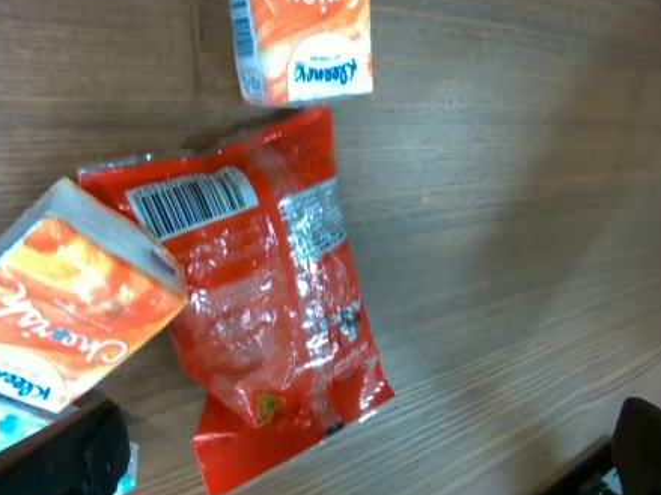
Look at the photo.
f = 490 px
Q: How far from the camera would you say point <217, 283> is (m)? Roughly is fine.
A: 0.19 metres
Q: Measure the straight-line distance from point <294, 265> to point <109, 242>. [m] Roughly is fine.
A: 0.07 metres
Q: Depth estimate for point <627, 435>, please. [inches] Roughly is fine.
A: 3 inches
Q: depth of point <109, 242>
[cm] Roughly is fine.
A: 16 centimetres
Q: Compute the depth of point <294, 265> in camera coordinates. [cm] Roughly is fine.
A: 21 centimetres
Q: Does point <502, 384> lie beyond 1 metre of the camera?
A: No
